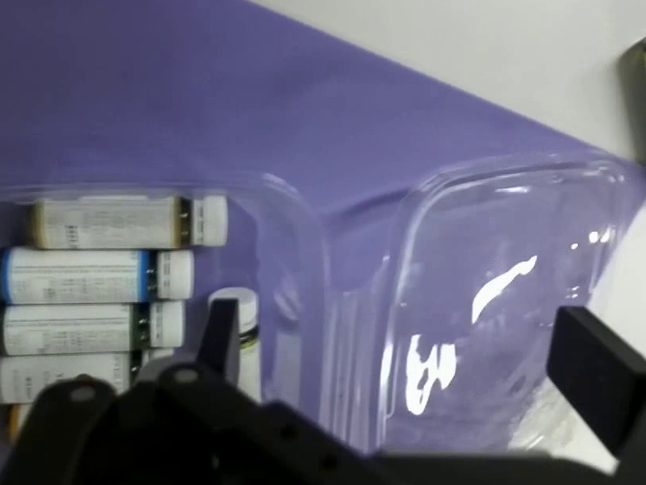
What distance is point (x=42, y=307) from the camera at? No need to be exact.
About 23 centimeters from the camera.
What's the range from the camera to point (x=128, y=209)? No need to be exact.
Maybe 23 centimeters.
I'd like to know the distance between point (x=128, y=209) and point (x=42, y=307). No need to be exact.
They're about 6 centimeters apart.
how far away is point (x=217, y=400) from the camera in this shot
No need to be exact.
I'd estimate 11 centimeters.
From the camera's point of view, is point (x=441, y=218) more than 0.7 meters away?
No.
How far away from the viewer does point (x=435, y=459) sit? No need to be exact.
Point (x=435, y=459) sits about 10 centimeters away.
